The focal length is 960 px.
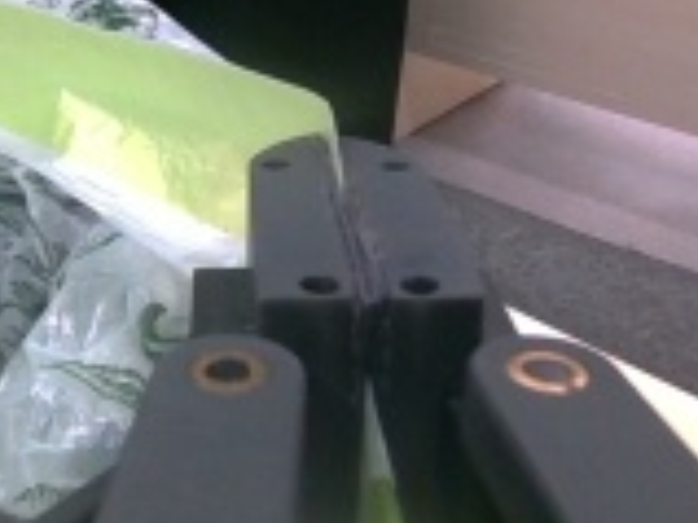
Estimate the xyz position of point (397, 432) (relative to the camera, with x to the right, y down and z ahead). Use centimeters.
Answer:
(0.4, 1.5, 8.8)

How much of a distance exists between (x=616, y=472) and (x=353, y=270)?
0.033 meters

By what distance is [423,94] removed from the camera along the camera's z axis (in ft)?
7.134

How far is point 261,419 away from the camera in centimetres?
6.7

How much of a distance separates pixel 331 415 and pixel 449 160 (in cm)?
203.1

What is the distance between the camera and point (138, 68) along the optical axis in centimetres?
16.8

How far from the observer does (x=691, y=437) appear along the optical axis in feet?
1.685

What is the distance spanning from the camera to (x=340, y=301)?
8.5cm

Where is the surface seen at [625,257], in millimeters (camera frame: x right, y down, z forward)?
(495, -13, 1803)

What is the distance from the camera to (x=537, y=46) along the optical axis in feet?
5.792

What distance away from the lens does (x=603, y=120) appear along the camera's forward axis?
7.340 feet

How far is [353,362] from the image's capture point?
8.7 centimetres

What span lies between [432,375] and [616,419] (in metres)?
0.019

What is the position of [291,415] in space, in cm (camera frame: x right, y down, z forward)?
(-0.4, 1.1, 6.8)

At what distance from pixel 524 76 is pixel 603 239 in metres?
0.337

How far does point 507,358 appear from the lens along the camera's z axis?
0.260 feet

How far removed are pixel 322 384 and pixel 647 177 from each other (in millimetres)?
2035
